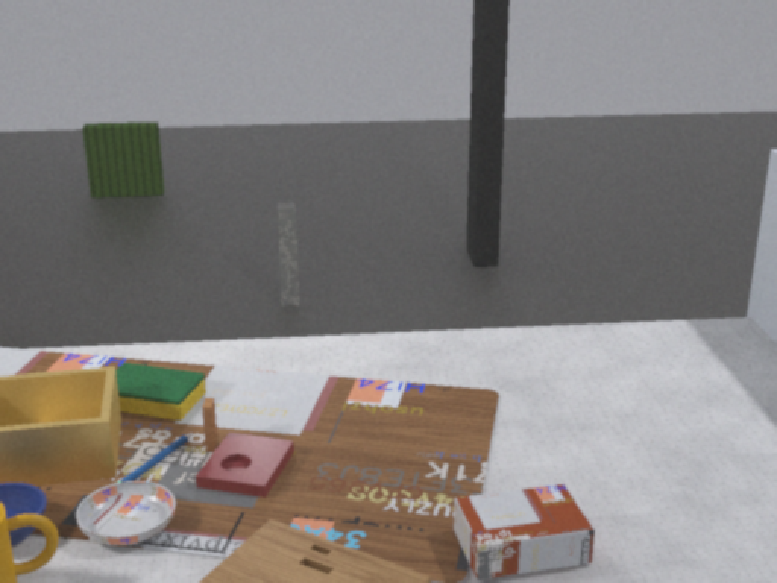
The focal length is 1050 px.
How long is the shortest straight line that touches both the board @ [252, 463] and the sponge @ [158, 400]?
2.8 inches
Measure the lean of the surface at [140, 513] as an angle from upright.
90 degrees
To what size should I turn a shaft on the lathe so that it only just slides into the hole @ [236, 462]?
1.2 inches
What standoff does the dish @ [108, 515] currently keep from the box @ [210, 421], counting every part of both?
3.4 inches
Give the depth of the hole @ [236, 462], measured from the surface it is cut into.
0.3 inches
